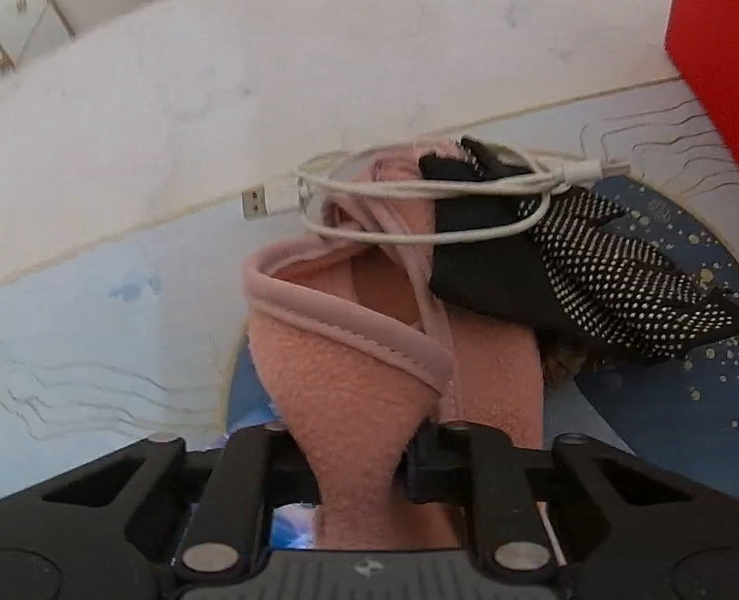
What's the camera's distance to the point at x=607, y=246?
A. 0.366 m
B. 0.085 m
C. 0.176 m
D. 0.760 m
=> C
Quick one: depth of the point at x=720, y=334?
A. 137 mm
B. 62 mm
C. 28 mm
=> A
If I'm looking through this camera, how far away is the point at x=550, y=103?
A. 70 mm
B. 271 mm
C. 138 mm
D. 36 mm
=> B
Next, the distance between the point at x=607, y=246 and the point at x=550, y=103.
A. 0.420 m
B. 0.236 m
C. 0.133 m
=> C
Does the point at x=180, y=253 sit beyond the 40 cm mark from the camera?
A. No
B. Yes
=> A
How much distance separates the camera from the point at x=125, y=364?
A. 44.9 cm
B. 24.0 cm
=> B
